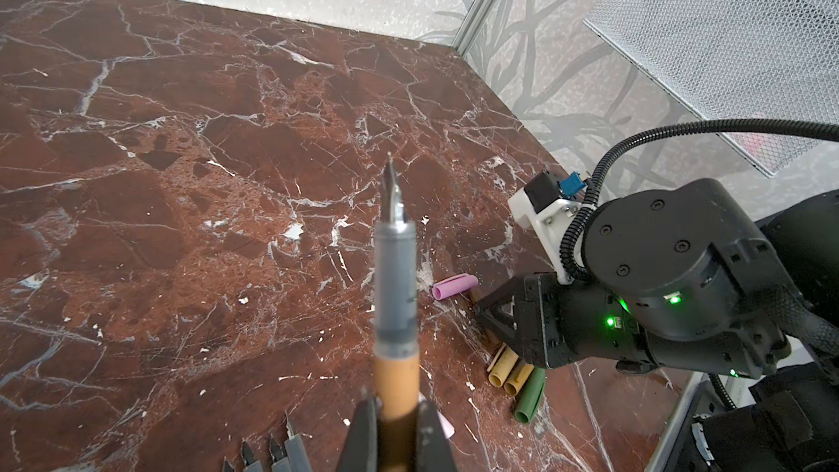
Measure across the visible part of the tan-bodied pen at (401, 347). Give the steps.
Real span: about 1.1 cm
Edges: (373, 348), (418, 347)
Apparent span = sqrt((418 - 373)^2 + (348 - 347)^2) = 45 px
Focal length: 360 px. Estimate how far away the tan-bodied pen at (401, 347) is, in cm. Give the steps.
Depth = focal length * real span / apparent span = 360 * 1.1 / 45 = 8.8 cm
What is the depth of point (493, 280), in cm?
41.5
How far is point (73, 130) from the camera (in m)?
0.299
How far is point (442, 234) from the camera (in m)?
0.423
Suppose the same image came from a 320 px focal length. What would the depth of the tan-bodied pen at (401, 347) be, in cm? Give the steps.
Depth = focal length * real span / apparent span = 320 * 1.1 / 45 = 7.8 cm
